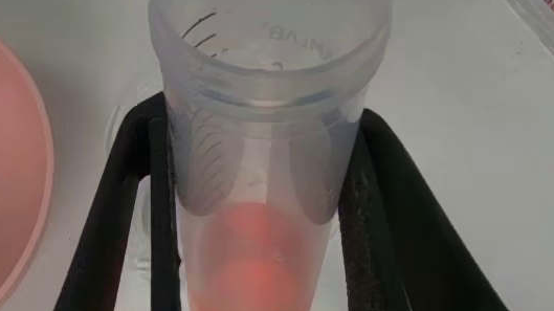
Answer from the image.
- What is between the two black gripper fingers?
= A clear plastic container
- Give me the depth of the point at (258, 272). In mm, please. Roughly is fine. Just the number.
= 125
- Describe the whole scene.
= A clear plastic cup or container with dark markings on its side is held between two black gripper fingers above a pale surface. Something reddish-orange shows through its lower part. Part of a pink rounded object is visible at the left edge.
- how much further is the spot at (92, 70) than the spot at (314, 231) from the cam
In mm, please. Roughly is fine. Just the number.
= 219
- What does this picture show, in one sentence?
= A black two-fingered gripper holds a translucent, cup-like container over a whitish surface.
